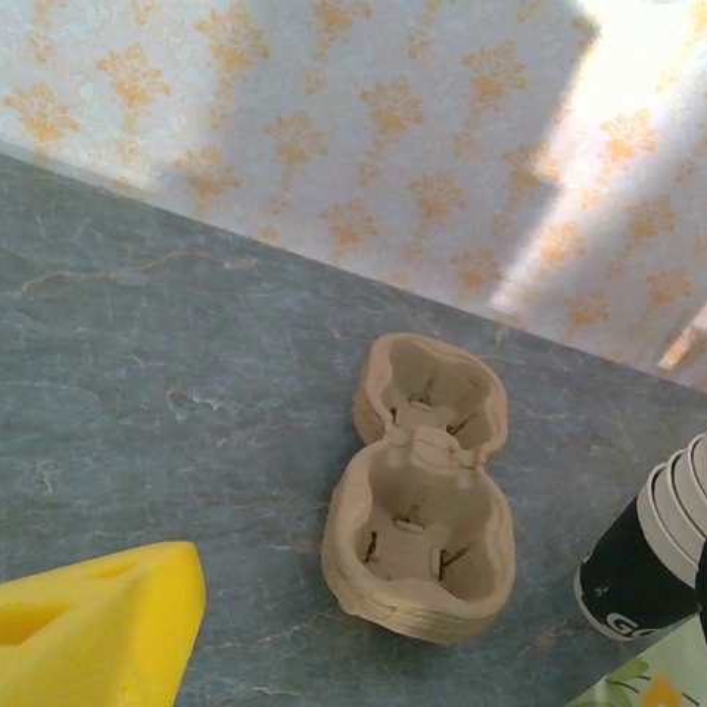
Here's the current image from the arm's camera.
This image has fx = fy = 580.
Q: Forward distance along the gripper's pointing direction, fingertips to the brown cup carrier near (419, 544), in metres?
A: 0.20
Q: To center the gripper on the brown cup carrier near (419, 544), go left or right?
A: left
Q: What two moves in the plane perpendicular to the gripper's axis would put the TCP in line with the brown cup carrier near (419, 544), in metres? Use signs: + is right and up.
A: [-0.02, -0.19]
